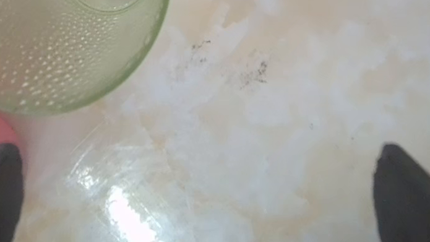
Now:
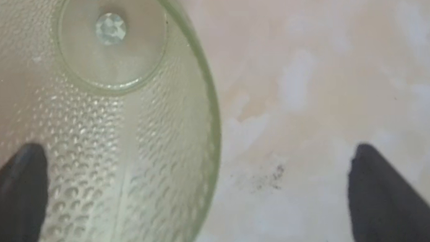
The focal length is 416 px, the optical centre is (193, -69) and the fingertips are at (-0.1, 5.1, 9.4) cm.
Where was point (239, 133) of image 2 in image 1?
[225, 38]
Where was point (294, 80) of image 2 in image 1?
out of view
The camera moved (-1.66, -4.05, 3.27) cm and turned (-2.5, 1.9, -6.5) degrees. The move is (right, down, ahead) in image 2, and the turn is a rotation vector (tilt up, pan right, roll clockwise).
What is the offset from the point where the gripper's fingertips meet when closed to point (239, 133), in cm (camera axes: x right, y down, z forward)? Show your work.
Same point in image 1: (225, 38)
Lens distortion: small
Without the rotation = (225, 38) rotated by (2.5, -1.9, 6.5) degrees = (200, 21)
Disparity in y = 21 - 133 = -112 px
Pixels from centre = 21 - (-69) = 90 px
Depth = (focal length × move down - pixels from centre × move ahead) / disparity = (416 × (-4.05) - 90 × 3.27) / (-112) = (-1684.8 - 294.3) / (-112) = -1979.1 / (-112) = 17.7 cm
Right of the camera ≈ 2.0 cm
Down from the camera ≈ 8.0 cm
From the fingertips = (right, down, depth) - fingertips = (2.0, 8.0, 17.7) - (-0.1, 5.1, 9.4) = (2.1, 2.9, 8.3) cm
Between the fingers? no
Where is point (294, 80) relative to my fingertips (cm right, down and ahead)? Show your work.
Same point in image 1: out of view, so can't triangulate
Estimated depth ≈ 18.5 cm
Right of the camera ≈ 4.5 cm
Down from the camera ≈ 6.2 cm
From the fingertips = (right, down, depth) - fingertips = (4.5, 6.2, 18.5) - (-0.1, 5.1, 9.4) = (4.6, 1.1, 9.1) cm
Between the fingers? no
